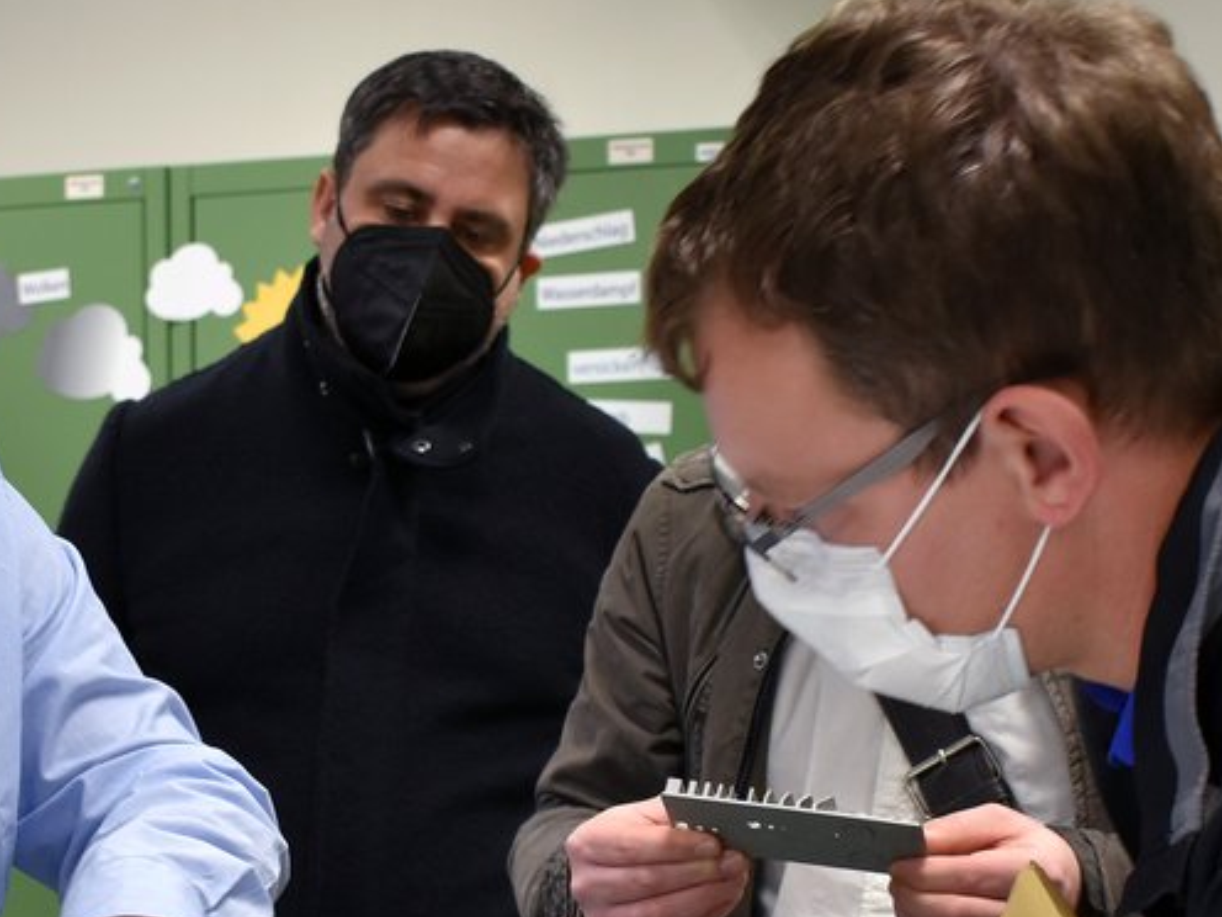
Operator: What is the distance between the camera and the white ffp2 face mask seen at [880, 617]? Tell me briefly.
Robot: Its depth is about 1.39 m.
